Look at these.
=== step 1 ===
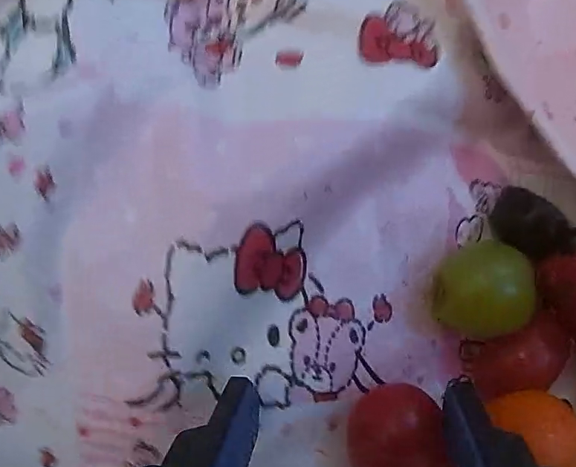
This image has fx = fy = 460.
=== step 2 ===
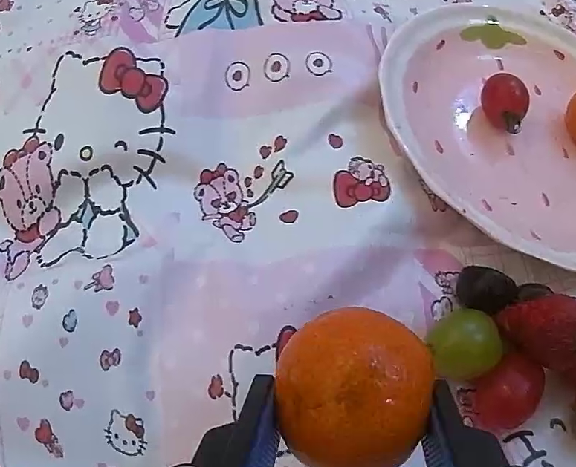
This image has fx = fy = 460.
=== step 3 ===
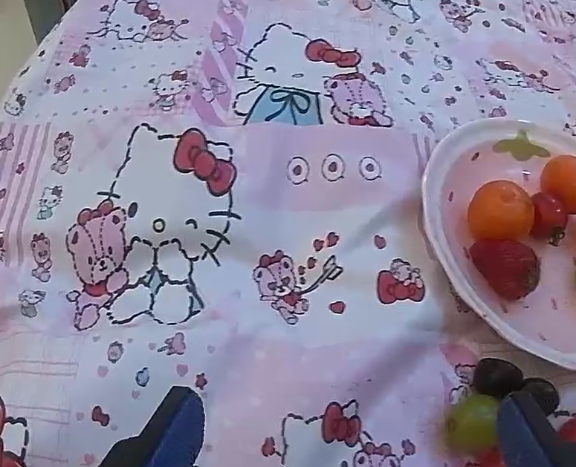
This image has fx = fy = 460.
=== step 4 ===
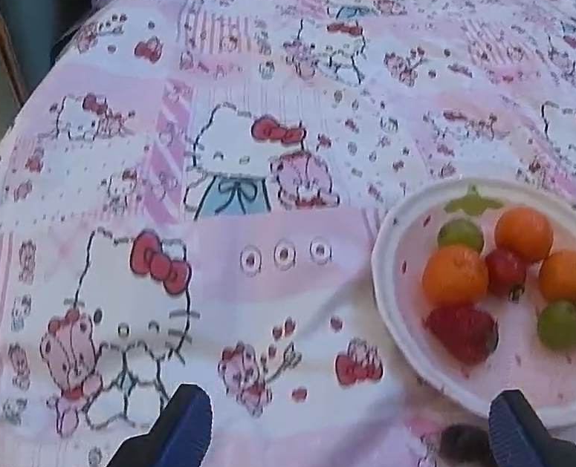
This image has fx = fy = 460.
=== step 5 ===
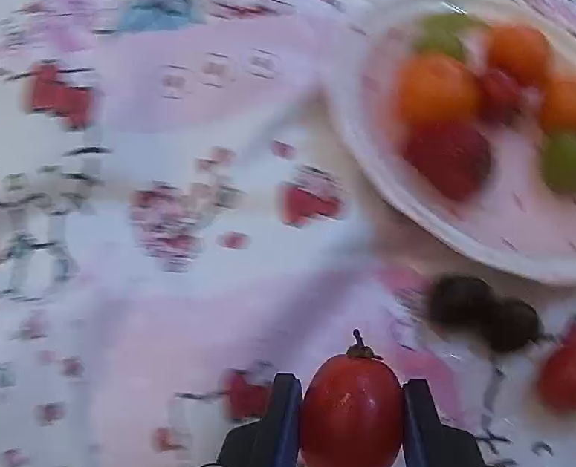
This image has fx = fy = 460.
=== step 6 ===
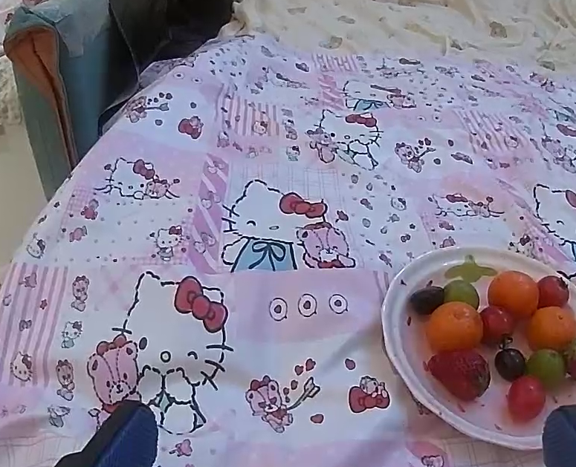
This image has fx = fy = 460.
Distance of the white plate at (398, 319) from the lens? 330 millimeters
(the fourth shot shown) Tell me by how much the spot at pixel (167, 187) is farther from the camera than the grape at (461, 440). 107 millimeters
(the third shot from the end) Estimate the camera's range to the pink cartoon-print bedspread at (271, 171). 330 millimeters
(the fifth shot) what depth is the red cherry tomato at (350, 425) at 110 millimeters
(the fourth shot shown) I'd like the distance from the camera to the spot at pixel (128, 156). 326 millimeters
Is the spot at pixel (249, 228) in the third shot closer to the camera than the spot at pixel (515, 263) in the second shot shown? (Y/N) N
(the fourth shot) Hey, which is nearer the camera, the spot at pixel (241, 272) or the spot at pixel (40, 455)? the spot at pixel (40, 455)
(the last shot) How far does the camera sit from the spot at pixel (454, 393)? 289 millimeters
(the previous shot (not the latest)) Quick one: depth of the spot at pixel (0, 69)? 201 millimeters
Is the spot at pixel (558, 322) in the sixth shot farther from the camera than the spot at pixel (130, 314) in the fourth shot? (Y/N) Y
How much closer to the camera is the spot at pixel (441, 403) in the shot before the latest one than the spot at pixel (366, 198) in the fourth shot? 155 millimeters
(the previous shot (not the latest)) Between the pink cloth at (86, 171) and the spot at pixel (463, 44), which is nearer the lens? the pink cloth at (86, 171)
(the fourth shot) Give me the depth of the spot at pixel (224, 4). 520 millimeters
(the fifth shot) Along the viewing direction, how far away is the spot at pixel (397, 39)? 244 millimeters
